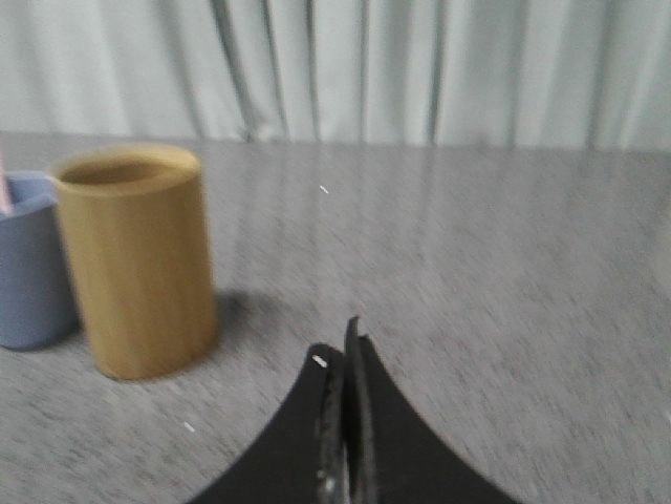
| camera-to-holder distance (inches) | 11.1 |
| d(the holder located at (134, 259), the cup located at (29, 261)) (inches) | 3.4 |
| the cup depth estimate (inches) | 12.6 |
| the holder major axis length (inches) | 5.8 |
